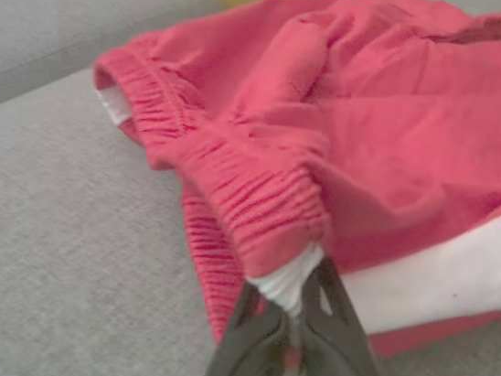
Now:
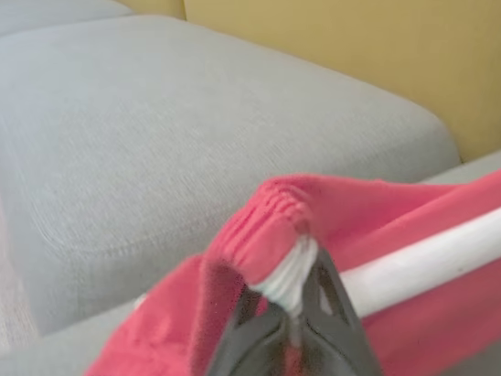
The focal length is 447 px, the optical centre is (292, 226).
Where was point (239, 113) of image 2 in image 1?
out of view
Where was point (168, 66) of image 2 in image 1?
out of view
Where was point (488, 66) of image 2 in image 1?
out of view
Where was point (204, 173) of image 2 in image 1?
out of view
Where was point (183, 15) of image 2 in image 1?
out of view
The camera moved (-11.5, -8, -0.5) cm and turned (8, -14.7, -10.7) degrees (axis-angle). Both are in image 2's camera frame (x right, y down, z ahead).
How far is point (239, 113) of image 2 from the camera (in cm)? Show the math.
Same point in image 1: out of view, so can't triangulate
Estimated depth ≈ 57.6 cm
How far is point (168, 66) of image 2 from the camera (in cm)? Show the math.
Same point in image 1: out of view, so can't triangulate
Estimated depth ≈ 75.5 cm
